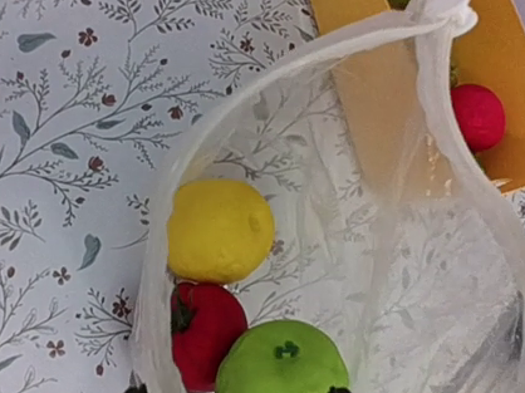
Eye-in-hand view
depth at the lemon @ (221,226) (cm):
27
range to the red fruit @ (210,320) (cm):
25
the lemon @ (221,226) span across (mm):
72
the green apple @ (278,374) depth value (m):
0.21
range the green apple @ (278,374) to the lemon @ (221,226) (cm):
10
